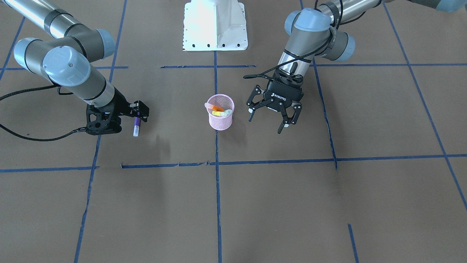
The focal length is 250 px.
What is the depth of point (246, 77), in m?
0.97
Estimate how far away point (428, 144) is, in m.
0.90
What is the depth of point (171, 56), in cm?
101.1
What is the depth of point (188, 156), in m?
0.84
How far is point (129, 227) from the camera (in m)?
0.75
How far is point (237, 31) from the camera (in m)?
1.06
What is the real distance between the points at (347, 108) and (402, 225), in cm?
42.5
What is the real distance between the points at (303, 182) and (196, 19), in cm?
76.5
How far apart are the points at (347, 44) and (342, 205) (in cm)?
48.3
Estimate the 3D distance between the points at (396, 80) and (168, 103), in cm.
90.7
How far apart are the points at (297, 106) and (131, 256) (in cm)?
62.7
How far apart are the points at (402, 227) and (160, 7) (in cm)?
124.6
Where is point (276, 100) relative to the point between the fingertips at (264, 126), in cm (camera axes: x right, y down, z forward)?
2.7, -6.9, -5.3
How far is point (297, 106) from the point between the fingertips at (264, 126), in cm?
11.4
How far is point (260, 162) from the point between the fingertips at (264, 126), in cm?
15.5
